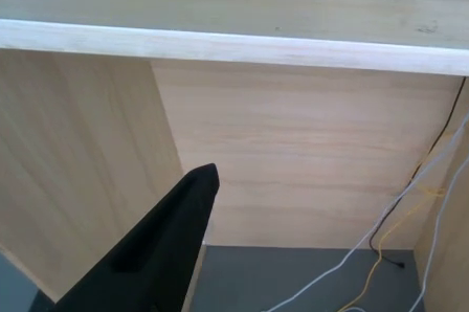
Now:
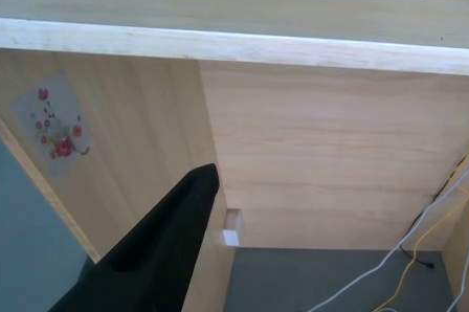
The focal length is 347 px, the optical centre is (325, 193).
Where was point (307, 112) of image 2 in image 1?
[262, 109]
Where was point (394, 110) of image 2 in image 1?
[349, 108]
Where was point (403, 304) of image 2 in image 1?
[370, 303]
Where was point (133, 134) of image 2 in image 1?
[55, 127]
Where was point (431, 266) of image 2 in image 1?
[402, 265]
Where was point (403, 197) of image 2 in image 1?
[368, 195]
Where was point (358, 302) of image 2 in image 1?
[325, 300]
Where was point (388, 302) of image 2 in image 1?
[355, 301]
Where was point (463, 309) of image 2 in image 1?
[429, 308]
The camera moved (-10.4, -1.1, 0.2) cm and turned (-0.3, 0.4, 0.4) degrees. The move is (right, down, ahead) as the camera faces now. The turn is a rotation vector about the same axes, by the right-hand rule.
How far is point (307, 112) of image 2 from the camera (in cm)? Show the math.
In image 1: (262, 109)
Lens distortion: small
With the camera's turn undone = (262, 109) rotated by (0.3, -0.4, -0.4) degrees = (259, 107)
Parallax in x = 259 - 307 = -48 px
Pixels from centre = 259 - 325 = -66 px
Depth = (focal length * move right - pixels from centre * move ahead) / parallax = (347 * (-10.4) - (-66) * 0.2) / (-48) = (-3608.8 - (-13.2)) / (-48) = -3595.6 / (-48) = 74.9 cm
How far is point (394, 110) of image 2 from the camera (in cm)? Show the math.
In image 1: (349, 108)
Lens distortion: small
With the camera's turn undone = (349, 108) rotated by (0.3, -0.4, -0.4) degrees = (346, 106)
Parallax in x = 346 - 394 = -48 px
Pixels from centre = 346 - 325 = 21 px
Depth = (focal length * move right - pixels from centre * move ahead) / parallax = (347 * (-10.4) - 21 * 0.2) / (-48) = (-3608.8 - 4.2) / (-48) = -3613 / (-48) = 75.3 cm
